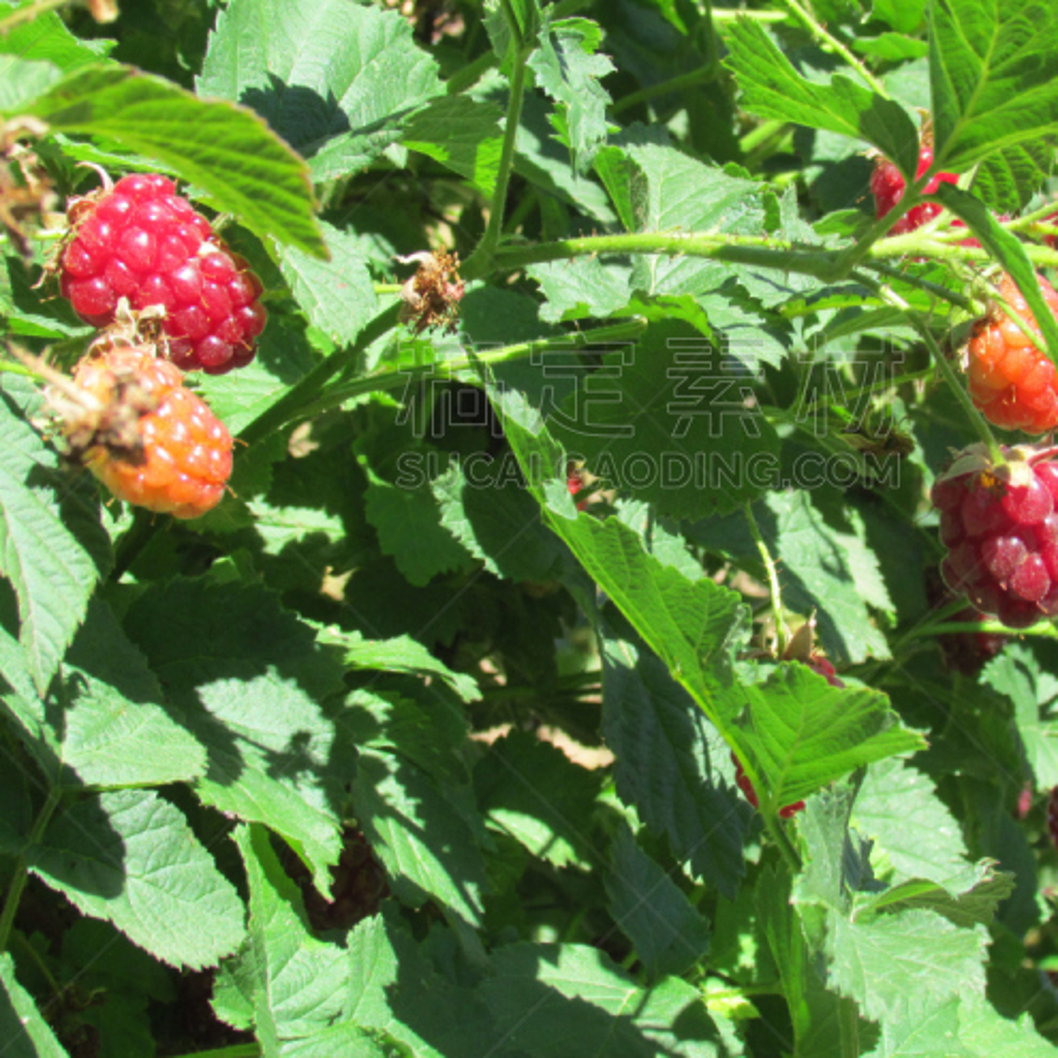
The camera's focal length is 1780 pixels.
[request] What depth does the camera see the ripe red raspberry at pixel <163, 272> at? Use meters.
[reply] 0.201 meters
[request] The thin green stem at pixel <22, 875> farther than the orange unripe raspberry at pixel <152, 434> by? Use meters.
[reply] 0.030 meters
[request] How far is the spot at pixel <11, 680> from where the picture was taken? Use meters.
[reply] 0.209 meters
[request] What's the z-distance of the spot at pixel <947, 63> from the camera? Use meters.
[reply] 0.197 meters
[request] Give the depth of the spot at pixel <659, 381> relative to the camera. Use meters.
[reply] 0.253 meters
[request] The spot at pixel <678, 486> is how far from the camera? Use meters.
[reply] 0.255 meters
